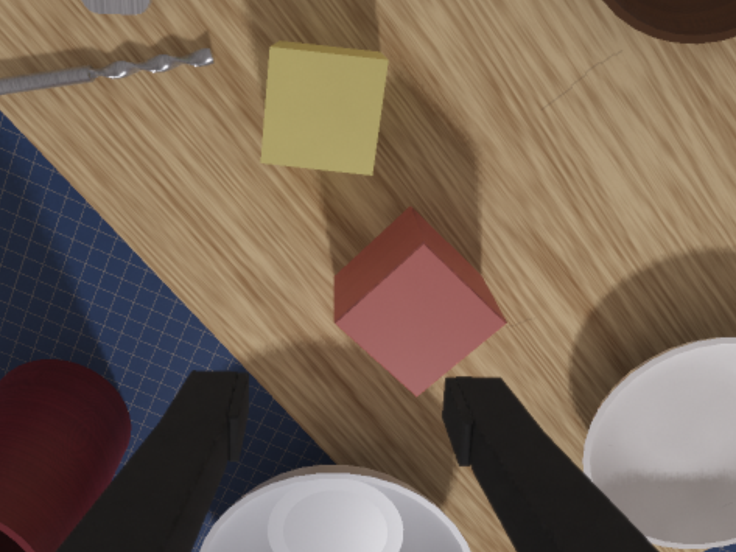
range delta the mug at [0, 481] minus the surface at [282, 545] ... -11.5 centimeters
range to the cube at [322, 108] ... 22.5 centimeters
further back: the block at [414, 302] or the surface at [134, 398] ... the surface at [134, 398]
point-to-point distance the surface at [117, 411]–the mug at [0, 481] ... 7.6 centimeters
